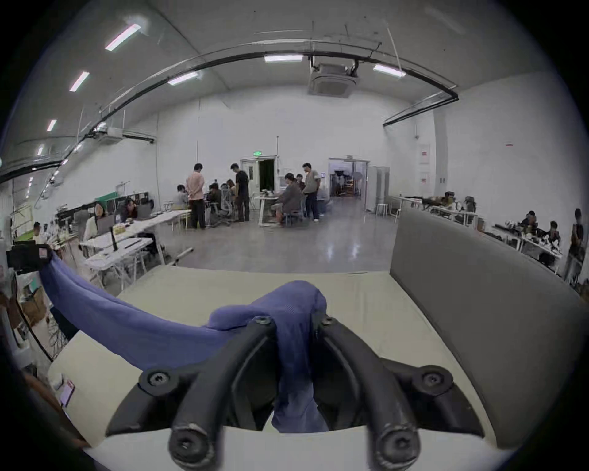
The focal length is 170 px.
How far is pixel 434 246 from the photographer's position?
0.68 metres

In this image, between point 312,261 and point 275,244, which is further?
point 275,244

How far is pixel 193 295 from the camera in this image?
0.94m

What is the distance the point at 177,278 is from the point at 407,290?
160.0 centimetres

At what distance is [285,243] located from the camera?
10.917 feet

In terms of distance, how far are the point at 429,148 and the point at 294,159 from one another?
5.74 meters

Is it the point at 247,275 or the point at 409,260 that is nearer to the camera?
the point at 409,260

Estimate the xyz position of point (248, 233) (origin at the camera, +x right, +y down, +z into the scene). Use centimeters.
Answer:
(-105.6, -4.5, 387.5)

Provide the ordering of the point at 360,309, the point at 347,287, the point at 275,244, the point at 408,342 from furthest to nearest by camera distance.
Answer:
the point at 275,244, the point at 347,287, the point at 360,309, the point at 408,342

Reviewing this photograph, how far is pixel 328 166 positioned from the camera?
649.5cm

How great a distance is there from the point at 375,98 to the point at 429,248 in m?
8.08

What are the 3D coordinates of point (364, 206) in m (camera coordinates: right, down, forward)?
(2.974, -1.249, 6.927)

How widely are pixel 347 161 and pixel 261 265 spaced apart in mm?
5851

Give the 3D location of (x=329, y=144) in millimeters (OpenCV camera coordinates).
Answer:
(1377, -3620, 6215)

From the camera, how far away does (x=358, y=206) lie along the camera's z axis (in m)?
7.35

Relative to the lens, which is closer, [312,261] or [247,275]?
[247,275]

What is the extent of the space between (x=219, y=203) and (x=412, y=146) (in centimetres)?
817.4

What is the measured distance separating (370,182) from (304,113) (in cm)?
379.9

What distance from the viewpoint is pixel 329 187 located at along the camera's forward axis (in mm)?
6819

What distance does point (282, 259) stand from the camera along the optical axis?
2670 millimetres

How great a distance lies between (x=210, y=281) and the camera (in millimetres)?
1117

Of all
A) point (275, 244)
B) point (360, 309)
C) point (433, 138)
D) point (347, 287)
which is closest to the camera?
point (360, 309)

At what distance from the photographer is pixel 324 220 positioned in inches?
199.39
